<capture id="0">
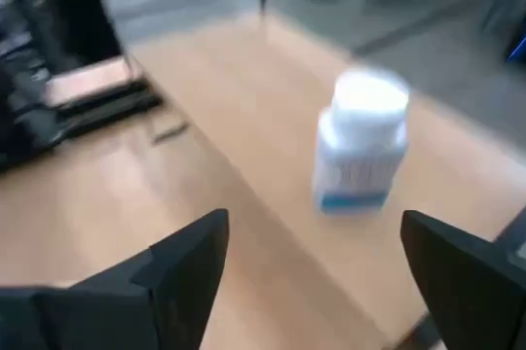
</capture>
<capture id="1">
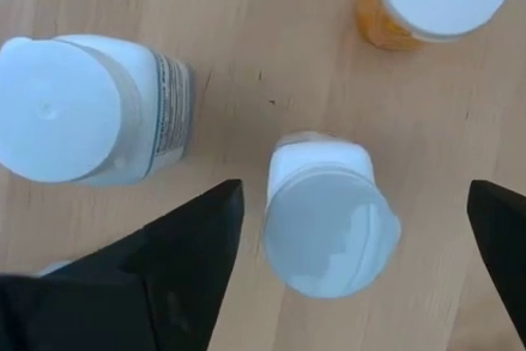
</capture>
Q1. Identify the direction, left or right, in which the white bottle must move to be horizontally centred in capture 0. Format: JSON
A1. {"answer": "left"}

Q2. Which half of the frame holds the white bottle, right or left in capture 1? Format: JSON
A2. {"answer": "left"}

